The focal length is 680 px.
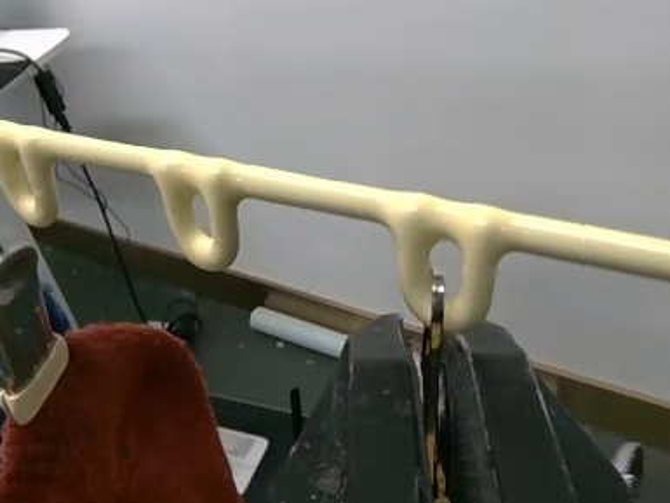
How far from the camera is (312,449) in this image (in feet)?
0.227

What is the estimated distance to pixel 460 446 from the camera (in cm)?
7.3

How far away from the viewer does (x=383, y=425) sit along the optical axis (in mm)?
69

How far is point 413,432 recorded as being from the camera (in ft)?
0.225

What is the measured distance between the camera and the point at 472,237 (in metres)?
0.091

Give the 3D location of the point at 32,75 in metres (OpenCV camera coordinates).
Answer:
(-0.413, -0.240, 0.943)

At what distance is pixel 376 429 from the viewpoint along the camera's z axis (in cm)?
6.9

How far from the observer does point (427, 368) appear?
0.090 m

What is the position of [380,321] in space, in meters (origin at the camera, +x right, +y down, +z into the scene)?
(0.006, 0.009, 0.088)

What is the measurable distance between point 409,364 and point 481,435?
0.013 metres

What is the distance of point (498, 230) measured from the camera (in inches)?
3.54

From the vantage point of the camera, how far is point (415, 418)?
0.070 metres

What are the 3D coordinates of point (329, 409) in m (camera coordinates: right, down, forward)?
(0.000, 0.017, 0.074)

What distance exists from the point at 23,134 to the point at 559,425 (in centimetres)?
9.9
